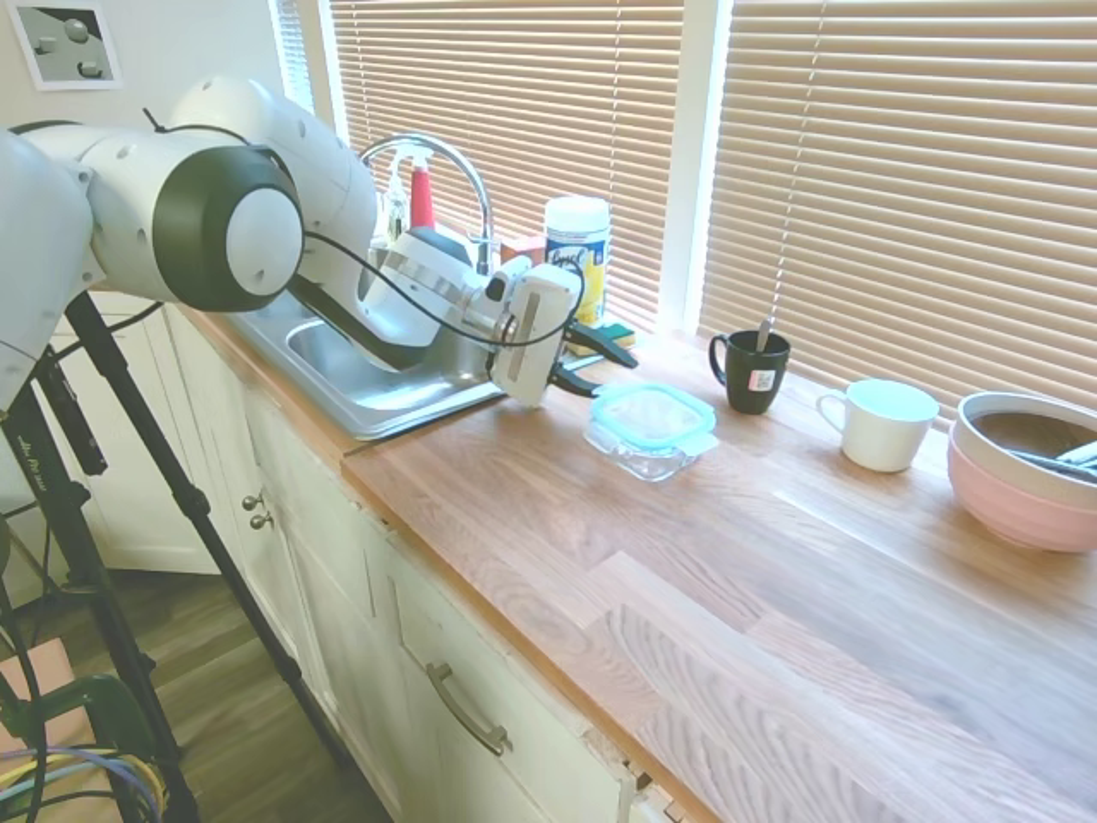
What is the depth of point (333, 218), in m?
0.610
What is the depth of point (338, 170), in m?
0.599
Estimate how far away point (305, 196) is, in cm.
57.2
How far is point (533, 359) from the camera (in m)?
0.883
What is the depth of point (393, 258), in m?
0.793
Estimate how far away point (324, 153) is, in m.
0.583
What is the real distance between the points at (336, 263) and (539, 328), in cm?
28.3
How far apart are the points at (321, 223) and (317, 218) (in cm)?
0.7
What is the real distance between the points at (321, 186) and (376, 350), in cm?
23.0
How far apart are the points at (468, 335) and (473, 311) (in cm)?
3.9
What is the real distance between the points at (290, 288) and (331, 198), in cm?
10.4
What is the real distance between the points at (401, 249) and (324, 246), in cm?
17.2
